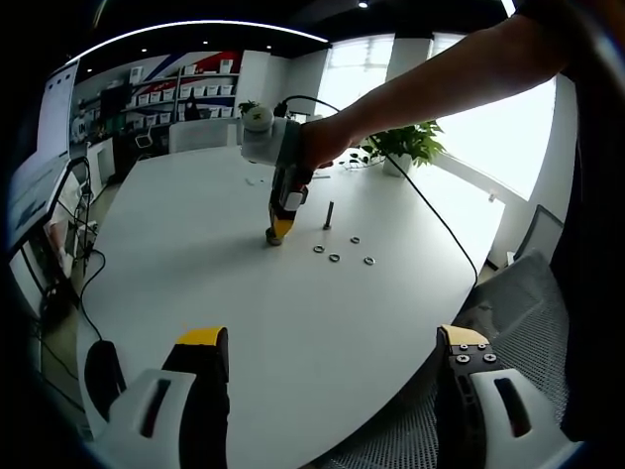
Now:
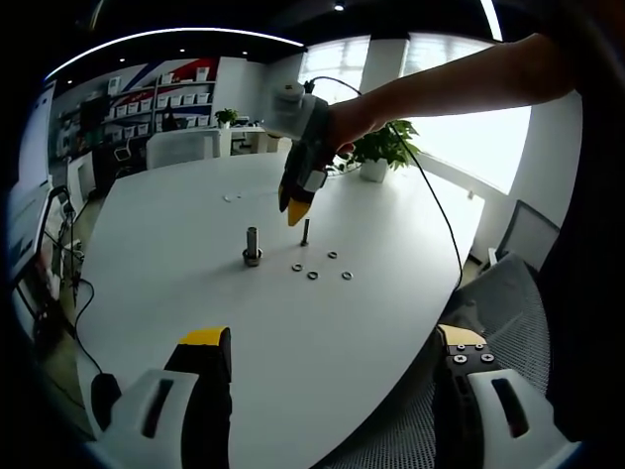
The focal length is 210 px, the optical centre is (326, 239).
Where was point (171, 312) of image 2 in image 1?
[183, 286]
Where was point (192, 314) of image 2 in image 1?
[205, 289]
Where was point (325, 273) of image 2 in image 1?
[347, 256]
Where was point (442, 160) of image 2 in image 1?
[464, 162]
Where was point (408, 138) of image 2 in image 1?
[432, 135]
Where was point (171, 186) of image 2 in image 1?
[193, 169]
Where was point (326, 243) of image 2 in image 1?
[348, 229]
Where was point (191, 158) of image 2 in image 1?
[213, 145]
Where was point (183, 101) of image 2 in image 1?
[206, 92]
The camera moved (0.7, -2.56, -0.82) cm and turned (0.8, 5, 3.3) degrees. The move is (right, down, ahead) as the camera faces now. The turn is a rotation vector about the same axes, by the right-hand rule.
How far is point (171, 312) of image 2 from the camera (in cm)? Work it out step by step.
Same point in image 1: (183, 286)
Lens distortion: too large to triangulate
Depth by eye ≈ 23.4 cm
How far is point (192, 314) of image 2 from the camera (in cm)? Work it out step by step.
Same point in image 1: (205, 289)
Lens distortion: too large to triangulate
Depth by eye ≈ 24.4 cm
